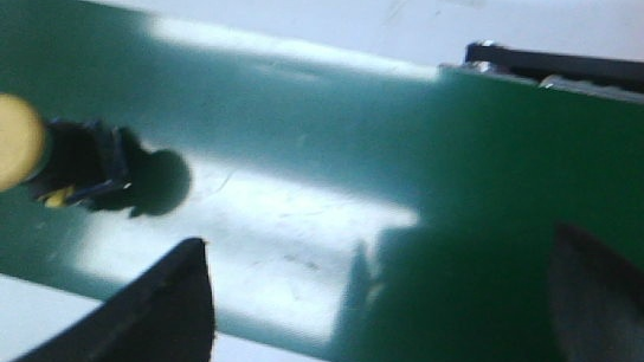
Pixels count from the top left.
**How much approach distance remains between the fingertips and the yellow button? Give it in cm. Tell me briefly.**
Around 11.3 cm to go.

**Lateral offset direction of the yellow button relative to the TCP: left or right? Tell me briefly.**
Left, judging by the image.

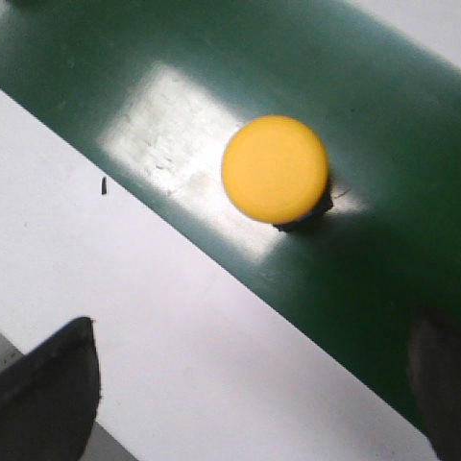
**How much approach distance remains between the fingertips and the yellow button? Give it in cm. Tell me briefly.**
Around 5.4 cm to go.

